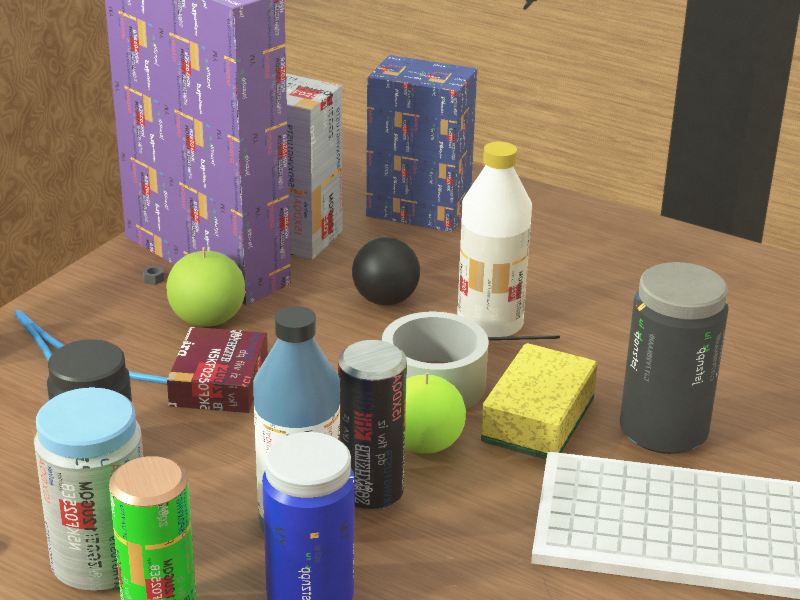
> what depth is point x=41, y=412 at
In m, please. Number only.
1.07
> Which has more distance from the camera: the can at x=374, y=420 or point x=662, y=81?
point x=662, y=81
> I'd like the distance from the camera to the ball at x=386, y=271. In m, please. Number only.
1.42
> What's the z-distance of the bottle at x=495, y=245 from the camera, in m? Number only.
1.37
